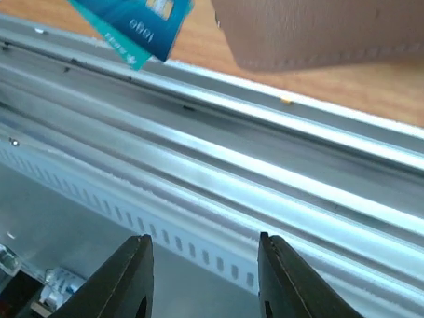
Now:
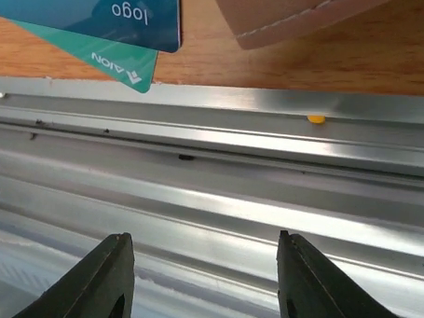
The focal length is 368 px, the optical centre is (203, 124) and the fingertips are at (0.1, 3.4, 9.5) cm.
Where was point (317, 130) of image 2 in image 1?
[285, 107]
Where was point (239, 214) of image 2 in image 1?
[224, 157]
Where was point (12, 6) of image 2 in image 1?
out of view
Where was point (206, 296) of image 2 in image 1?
[189, 207]
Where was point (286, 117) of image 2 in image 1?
[264, 94]
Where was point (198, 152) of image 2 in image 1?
[198, 106]
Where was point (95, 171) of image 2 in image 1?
[116, 107]
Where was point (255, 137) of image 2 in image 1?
[242, 104]
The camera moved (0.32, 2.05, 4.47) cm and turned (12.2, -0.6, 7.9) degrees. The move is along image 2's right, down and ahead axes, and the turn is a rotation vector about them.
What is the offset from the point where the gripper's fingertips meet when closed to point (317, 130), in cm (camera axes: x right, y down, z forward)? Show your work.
Same point in image 1: (285, 107)
Lens distortion: small
Corrected for the turn = (285, 107) rotated by (-12.2, 0.6, -7.9) degrees = (292, 174)
Disparity in y = 174 - 130 = 44 px
Pixels from centre = 174 - 124 = 50 px
Depth = (focal length * move down - pixels from centre * move ahead) / disparity = (368 * 2.05 - 50 * 4.47) / 44 = (754.4 - 223.5) / 44 = 530.9 / 44 = 12.1 cm
Right of the camera = (x - centre x) * depth / focal length = (317 - 203) * 12.1 / 368 = 3.7 cm
Down from the camera = (y - centre y) * depth / focal length = (130 - 124) * 12.1 / 368 = 0.2 cm
Offset = (right, down, depth) - fingertips = (3.7, 0.2, 12.1) - (0.1, 3.4, 9.5) = (3.6, -3.2, 2.6) cm
Would the fingertips close on that exact spot? no
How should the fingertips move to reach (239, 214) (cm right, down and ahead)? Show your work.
Same point in image 1: (224, 157)
Lens distortion: small
Corrected for the turn = (224, 157) rotated by (-12.2, 0.6, -7.9) degrees = (239, 235)
Disparity in y = 235 - 214 = 21 px
Pixels from centre = 235 - 124 = 111 px
Depth = (focal length * move down - pixels from centre * move ahead) / disparity = (368 * 2.05 - 111 * 4.47) / 21 = (754.4 - 496.17) / 21 = 258.23 / 21 = 12.3 cm
Right of the camera = (x - centre x) * depth / focal length = (239 - 203) * 12.3 / 368 = 1.2 cm
Down from the camera = (y - centre y) * depth / focal length = (214 - 124) * 12.3 / 368 = 3.0 cm
Offset = (right, down, depth) - fingertips = (1.2, 3.0, 12.3) - (0.1, 3.4, 9.5) = (1.1, -0.4, 2.8) cm
Would the fingertips close on that exact spot? no
